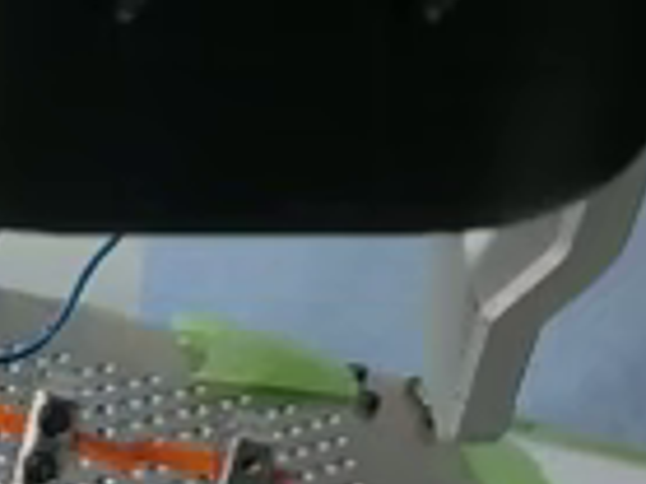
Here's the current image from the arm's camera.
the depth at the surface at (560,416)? Depth: 72.1 centimeters.
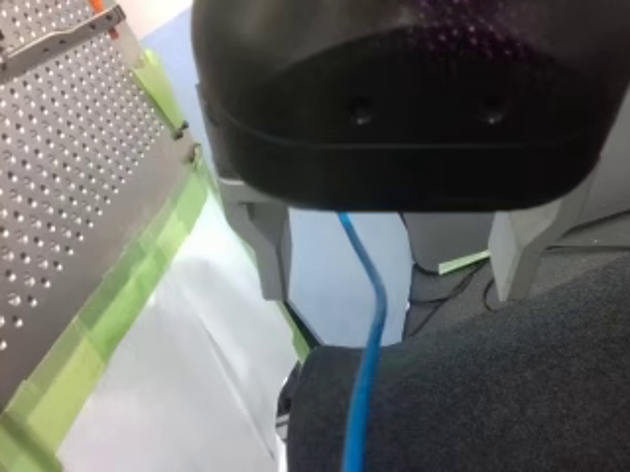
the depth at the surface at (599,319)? Depth: 68.0 centimeters.
